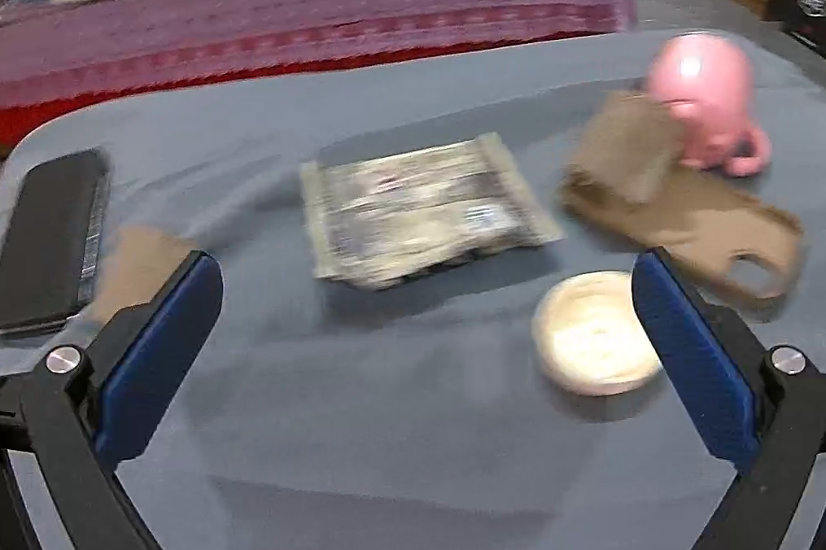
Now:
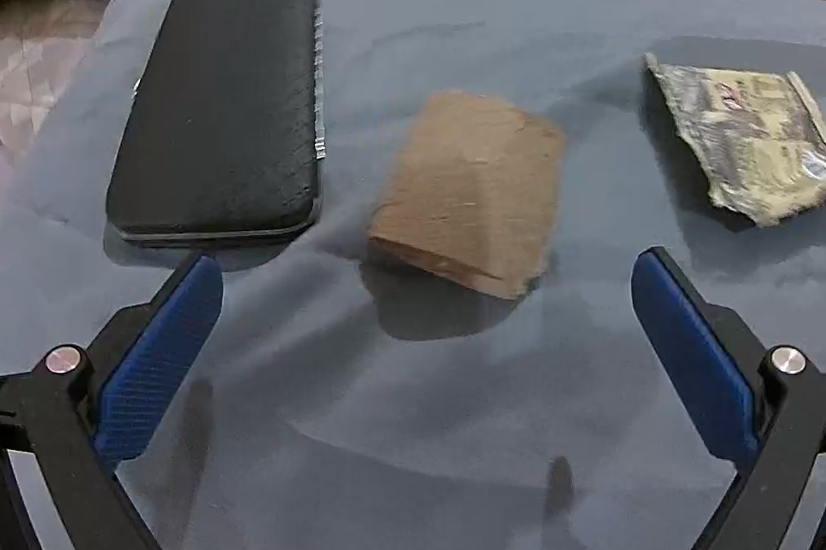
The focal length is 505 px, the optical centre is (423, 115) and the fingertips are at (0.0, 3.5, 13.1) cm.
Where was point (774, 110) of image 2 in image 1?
[443, 178]
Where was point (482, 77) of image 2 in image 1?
[184, 206]
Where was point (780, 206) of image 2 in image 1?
[399, 268]
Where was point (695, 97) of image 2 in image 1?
[346, 189]
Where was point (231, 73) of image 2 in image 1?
[48, 230]
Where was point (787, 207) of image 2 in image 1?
[409, 268]
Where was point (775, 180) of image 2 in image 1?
[410, 244]
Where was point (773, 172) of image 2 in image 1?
[411, 238]
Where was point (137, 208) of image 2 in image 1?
[4, 316]
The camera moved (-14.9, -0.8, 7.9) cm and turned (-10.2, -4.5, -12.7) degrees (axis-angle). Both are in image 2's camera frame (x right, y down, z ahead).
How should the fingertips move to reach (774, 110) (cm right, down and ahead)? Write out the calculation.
In image 1: (443, 178)
Lens distortion: too large to triangulate
Depth ≈ 21.0 cm
Right of the camera ≈ 17.8 cm
Down from the camera ≈ -0.3 cm
Offset = (right, down, depth) − fingertips = (17.8, -0.3, 21.0) − (0.0, 3.5, 13.1) = (17.8, -3.8, 7.9) cm
Would closing now pinch that exact spot? no
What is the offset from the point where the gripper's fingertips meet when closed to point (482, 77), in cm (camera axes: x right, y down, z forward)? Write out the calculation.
In image 1: (184, 206)
Lens distortion: too large to triangulate
Depth ≈ 21.7 cm
Right of the camera = (x − centre x) × depth ÷ focal length = (482 − 423) × 21.7 ÷ 505 = 2.5 cm
Down from the camera = (y − centre y) × depth ÷ focal length = (77 − 115) × 21.7 ÷ 505 = -1.6 cm
Offset = (right, down, depth) − fingertips = (2.5, -1.6, 21.7) − (0.0, 3.5, 13.1) = (2.5, -5.1, 8.6) cm
Would closing now pinch that exact spot? no
